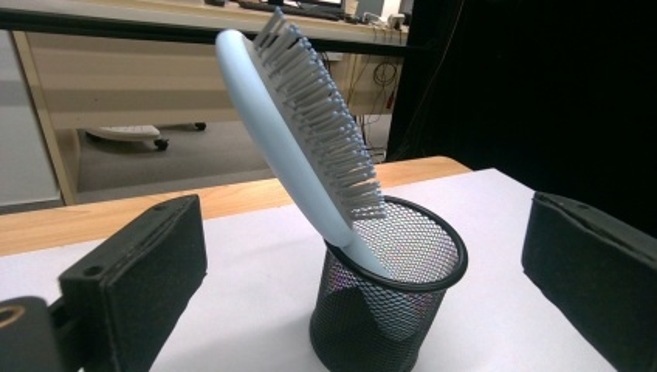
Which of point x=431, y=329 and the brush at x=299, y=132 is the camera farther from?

point x=431, y=329

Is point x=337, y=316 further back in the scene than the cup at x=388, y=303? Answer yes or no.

yes

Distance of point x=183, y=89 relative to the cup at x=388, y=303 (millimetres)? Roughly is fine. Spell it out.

one thousand two hundred eighty-eight millimetres

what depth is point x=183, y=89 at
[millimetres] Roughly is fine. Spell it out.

one thousand two hundred fifty-three millimetres

